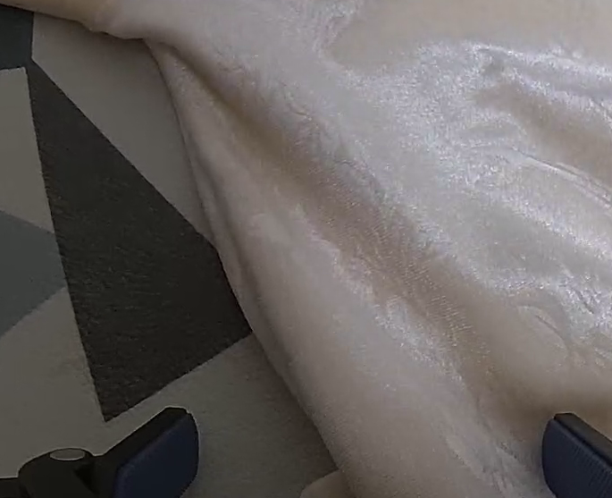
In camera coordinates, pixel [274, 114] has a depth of 18 cm.
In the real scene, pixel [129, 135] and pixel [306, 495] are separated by 12 cm, point to point.
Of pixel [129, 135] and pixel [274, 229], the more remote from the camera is pixel [129, 135].
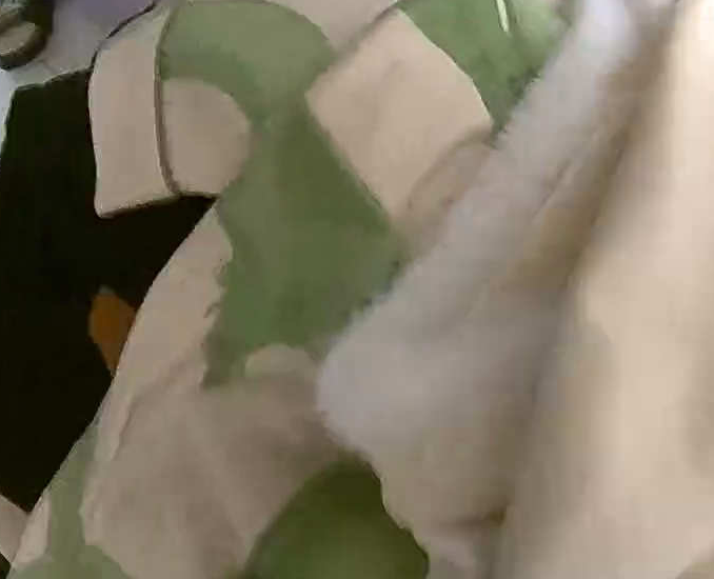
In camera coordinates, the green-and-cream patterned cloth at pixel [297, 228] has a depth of 24 cm.
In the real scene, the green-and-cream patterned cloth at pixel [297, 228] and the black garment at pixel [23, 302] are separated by 20 cm, point to point.
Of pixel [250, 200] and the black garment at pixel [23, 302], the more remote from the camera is the black garment at pixel [23, 302].
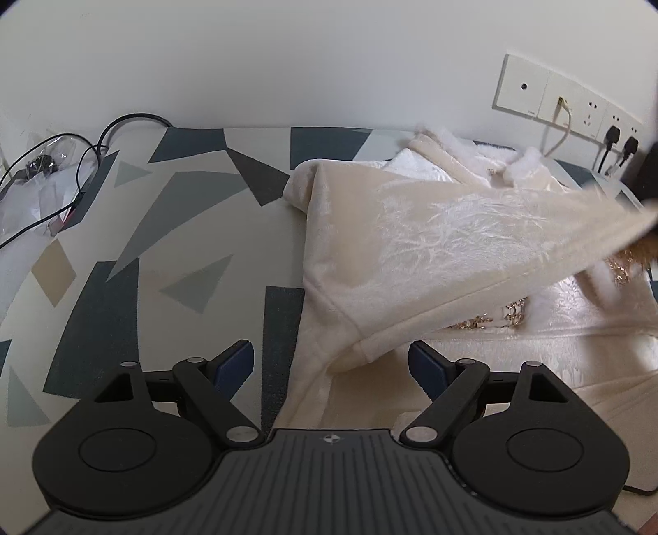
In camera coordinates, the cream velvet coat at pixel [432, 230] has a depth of 20 cm.
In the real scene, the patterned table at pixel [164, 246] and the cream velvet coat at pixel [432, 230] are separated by 22 cm, point to point.
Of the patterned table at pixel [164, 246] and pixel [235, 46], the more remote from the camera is pixel [235, 46].
